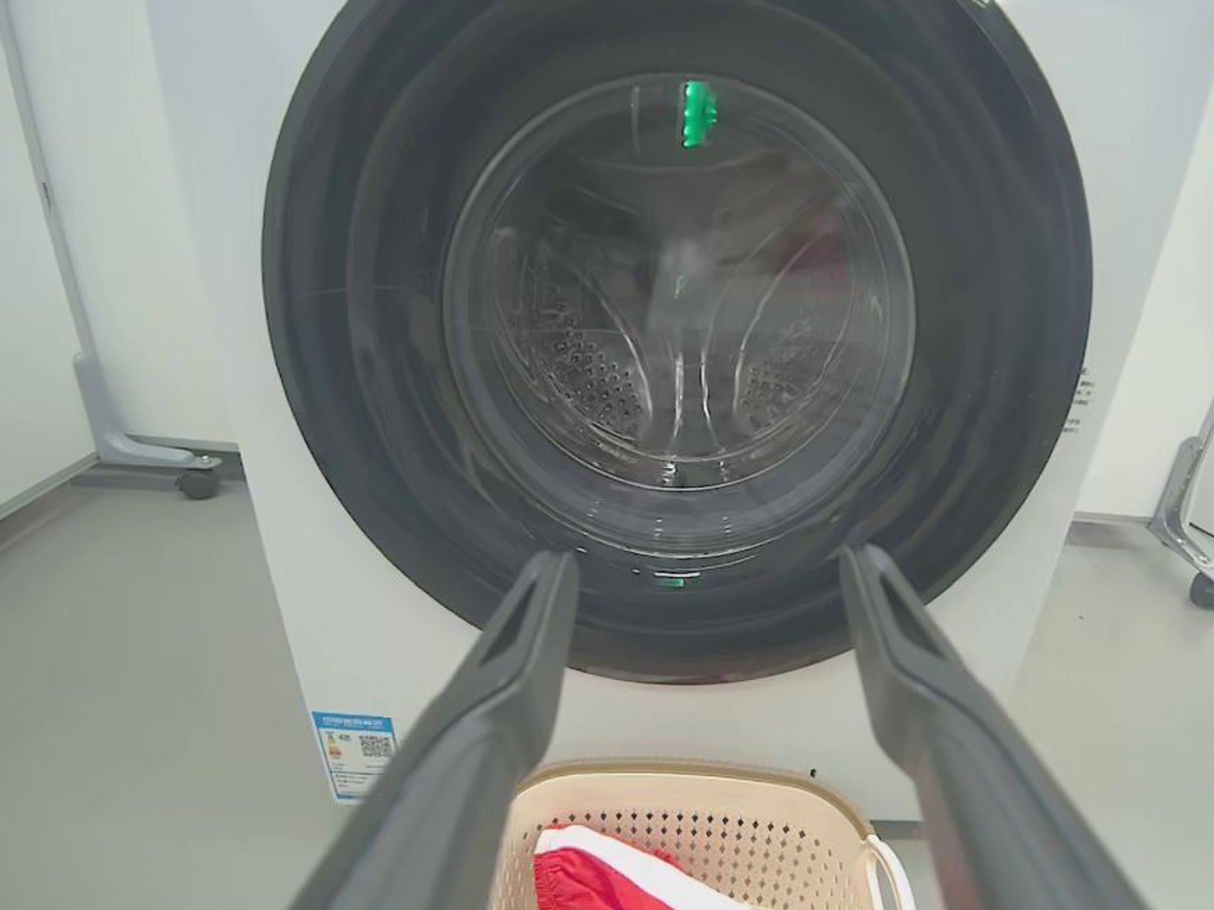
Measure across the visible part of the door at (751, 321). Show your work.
Physical size ≈ 41.7 cm
Endpoints: (268, 321), (1089, 321)
Size in the image = 1089 - 268 = 821 px
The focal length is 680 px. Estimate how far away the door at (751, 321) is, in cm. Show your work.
Depth = focal length · physical size / size in the image = 680 · 41.7 / 821 = 34.5 cm
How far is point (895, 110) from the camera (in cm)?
33.3
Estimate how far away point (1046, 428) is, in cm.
35.9
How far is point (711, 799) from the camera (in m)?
0.489
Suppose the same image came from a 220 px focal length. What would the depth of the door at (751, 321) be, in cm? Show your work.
Depth = focal length · physical size / size in the image = 220 · 41.7 / 821 = 11.2 cm
